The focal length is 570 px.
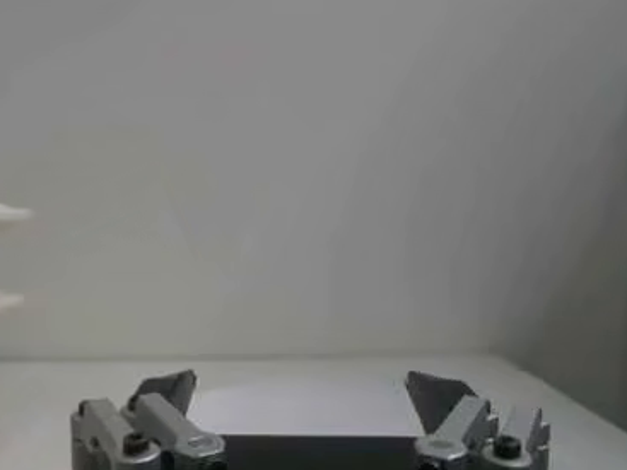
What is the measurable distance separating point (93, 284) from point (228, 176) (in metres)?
0.210

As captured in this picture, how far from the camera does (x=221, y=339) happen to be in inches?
27.22

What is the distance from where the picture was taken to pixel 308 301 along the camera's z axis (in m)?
0.701

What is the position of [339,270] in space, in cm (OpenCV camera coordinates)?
(3.0, 4.5, 70.2)

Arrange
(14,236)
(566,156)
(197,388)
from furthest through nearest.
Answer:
1. (566,156)
2. (14,236)
3. (197,388)

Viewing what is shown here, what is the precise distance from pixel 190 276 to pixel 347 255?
0.194m

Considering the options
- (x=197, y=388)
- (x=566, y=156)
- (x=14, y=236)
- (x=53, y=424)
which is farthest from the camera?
(x=566, y=156)

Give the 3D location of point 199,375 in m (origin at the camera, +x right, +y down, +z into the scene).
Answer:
(-0.129, 0.157, 0.621)

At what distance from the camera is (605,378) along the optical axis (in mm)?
755

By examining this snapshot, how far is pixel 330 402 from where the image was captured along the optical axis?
494mm

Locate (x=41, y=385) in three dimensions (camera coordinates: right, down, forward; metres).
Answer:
(-0.287, 0.158, 0.572)

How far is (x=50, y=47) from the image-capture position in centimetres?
64.8

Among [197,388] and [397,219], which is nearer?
[197,388]

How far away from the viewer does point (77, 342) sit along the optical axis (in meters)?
0.672

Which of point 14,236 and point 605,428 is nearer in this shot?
point 605,428

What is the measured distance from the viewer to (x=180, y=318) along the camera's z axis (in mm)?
684

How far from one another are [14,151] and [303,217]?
1.160 ft

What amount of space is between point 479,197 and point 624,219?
19.2 cm

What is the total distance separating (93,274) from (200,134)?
213mm

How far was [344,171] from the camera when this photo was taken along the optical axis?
0.694 m

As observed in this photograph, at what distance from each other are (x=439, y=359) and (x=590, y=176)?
29.6 cm

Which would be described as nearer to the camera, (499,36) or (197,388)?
(197,388)

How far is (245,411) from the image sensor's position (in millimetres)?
463
